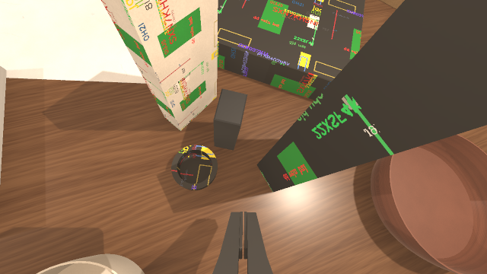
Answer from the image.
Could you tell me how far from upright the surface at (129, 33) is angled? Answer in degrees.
0 deg
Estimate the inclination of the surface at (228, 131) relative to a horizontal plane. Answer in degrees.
90 deg
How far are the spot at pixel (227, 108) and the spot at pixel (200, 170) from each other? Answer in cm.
6.7 centimeters
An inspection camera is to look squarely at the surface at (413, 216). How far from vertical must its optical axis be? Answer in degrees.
0 deg
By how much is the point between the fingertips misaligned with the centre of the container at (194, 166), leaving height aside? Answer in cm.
5.1 centimeters
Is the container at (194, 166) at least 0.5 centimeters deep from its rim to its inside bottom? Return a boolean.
true
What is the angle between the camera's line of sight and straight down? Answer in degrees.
21 deg
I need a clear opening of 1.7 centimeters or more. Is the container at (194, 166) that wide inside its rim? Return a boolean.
true
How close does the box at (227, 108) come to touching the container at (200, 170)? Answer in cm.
0.8 centimeters
